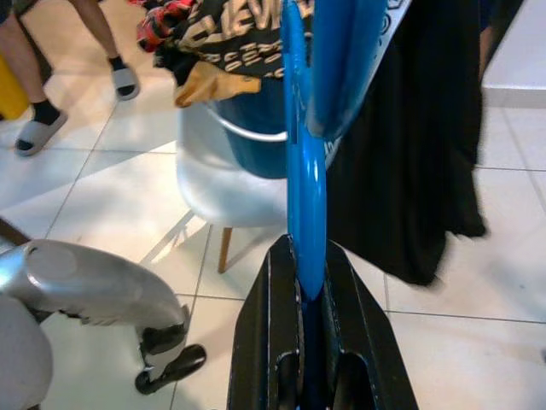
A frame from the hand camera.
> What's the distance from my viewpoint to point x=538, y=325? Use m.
0.868 m
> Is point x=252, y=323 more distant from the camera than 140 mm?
no
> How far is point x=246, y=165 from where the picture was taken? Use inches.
29.2 in
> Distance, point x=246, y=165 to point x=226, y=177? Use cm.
5.2 cm
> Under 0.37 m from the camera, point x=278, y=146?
no
